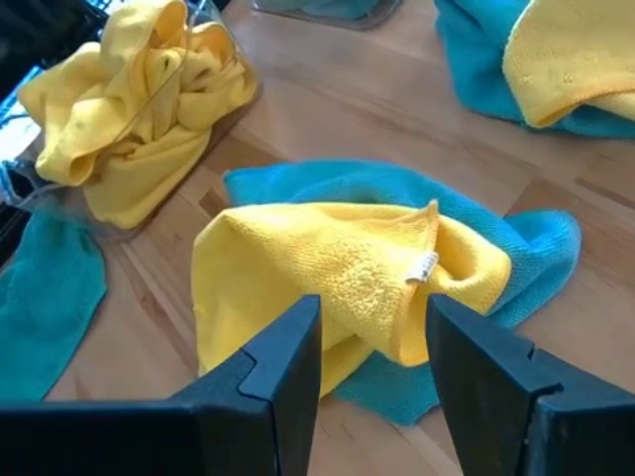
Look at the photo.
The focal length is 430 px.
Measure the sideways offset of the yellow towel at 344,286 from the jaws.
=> Seen from the wrist camera, the yellow towel at 344,286 is offset from the fingertips by 8 millimeters left.
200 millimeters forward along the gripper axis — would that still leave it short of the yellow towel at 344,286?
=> nope
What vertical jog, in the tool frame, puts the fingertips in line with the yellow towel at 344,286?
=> For the arm to point straight at the yellow towel at 344,286, its up/down shift in the end effector's frame is 50 millimeters down.
